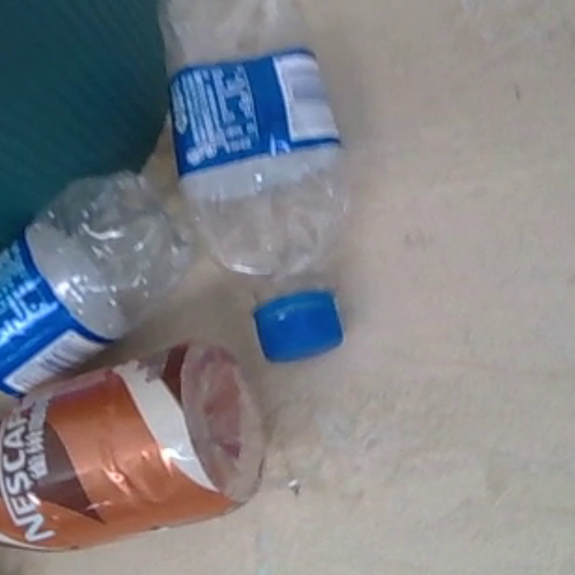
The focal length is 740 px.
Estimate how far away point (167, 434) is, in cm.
22.3
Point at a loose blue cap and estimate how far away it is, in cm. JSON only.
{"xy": [299, 322], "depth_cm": 25.9}
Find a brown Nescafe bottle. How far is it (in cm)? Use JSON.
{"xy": [81, 458], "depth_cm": 23.3}
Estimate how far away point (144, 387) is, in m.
0.23
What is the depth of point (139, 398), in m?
0.23
